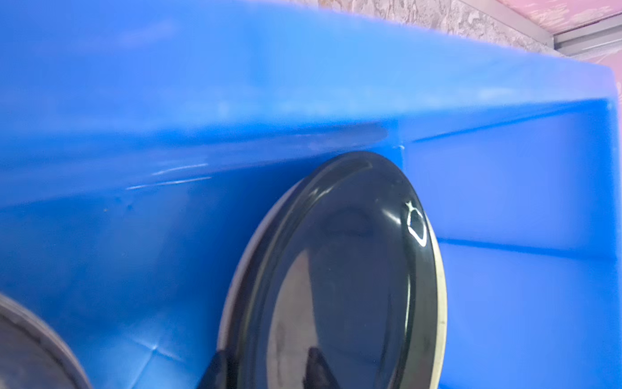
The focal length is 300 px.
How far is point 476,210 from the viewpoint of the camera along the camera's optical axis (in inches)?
7.16

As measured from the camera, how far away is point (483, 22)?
307 mm

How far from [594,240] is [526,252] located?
0.025 metres

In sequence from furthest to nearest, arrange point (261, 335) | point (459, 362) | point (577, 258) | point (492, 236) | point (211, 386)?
point (459, 362) → point (492, 236) → point (577, 258) → point (261, 335) → point (211, 386)

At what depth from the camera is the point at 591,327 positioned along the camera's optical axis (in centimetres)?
15.8

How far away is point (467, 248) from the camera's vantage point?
0.620ft

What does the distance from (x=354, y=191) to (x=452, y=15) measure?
0.702ft

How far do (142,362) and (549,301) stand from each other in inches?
7.39

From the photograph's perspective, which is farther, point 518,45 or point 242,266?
point 518,45

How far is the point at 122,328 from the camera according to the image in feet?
0.320

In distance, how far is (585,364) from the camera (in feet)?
0.532

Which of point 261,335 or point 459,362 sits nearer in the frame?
point 261,335

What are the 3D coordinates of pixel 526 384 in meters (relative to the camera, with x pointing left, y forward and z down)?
(-0.112, 0.180, 0.095)

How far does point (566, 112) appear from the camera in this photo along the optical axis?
0.145m

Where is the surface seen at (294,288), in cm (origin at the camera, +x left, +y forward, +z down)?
(0.7, 12.2, 3.5)

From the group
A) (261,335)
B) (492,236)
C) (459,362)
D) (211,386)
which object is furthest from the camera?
(459,362)

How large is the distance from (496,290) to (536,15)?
406mm

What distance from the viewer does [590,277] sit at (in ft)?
0.509

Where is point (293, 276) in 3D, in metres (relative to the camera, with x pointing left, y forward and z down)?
(0.008, 0.121, 0.030)

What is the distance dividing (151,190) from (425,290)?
149mm

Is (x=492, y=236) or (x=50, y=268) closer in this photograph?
(x=50, y=268)

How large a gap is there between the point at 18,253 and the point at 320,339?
0.372 ft

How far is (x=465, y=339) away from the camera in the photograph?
7.83 inches
